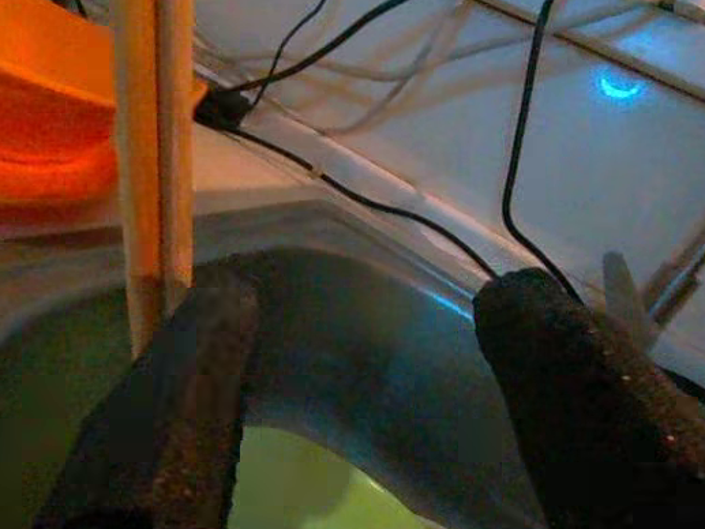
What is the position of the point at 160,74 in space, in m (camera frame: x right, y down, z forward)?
(-0.033, -0.032, 0.091)

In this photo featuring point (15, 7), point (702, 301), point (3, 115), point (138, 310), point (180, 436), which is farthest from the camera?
point (702, 301)

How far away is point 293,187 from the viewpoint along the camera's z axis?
0.459 m

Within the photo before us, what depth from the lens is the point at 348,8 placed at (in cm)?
47.5

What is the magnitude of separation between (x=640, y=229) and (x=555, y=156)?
0.274ft

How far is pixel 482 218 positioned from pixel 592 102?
124 millimetres

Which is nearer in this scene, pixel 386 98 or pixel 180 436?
pixel 180 436

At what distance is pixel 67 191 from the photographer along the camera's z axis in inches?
10.33

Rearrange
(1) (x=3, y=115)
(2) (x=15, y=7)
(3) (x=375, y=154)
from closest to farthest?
(1) (x=3, y=115) < (2) (x=15, y=7) < (3) (x=375, y=154)

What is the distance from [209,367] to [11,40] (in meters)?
0.353

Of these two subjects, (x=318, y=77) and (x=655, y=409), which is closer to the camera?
(x=655, y=409)

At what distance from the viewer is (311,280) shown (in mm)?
383

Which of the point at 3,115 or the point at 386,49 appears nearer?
the point at 3,115

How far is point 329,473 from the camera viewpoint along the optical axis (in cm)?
33.9

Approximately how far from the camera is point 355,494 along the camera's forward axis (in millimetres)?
328

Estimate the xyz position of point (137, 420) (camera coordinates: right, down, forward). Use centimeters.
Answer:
(-2.5, 1.8, 6.2)

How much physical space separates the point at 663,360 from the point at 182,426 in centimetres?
46.6

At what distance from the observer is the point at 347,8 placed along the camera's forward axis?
47.5 centimetres

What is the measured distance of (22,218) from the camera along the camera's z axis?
0.236 m

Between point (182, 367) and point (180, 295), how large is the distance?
0.158ft

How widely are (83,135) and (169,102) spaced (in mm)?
197

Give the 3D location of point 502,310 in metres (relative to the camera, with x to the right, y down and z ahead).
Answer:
(0.026, 0.008, 0.096)

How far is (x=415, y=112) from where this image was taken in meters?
0.479
